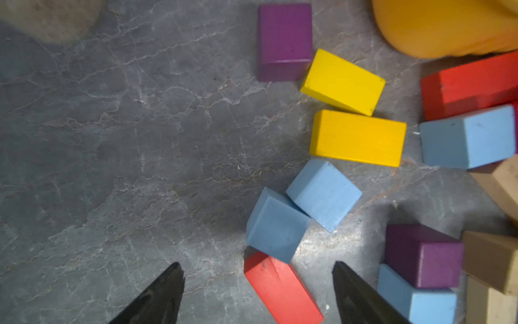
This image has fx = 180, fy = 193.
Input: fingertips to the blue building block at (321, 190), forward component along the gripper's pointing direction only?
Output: 2.5 cm
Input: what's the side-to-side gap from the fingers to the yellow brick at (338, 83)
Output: Right by 5.3 cm
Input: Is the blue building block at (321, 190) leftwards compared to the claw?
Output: Nope
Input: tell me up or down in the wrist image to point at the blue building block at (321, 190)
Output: Up
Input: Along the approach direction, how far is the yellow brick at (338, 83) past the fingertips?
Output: 6.5 cm
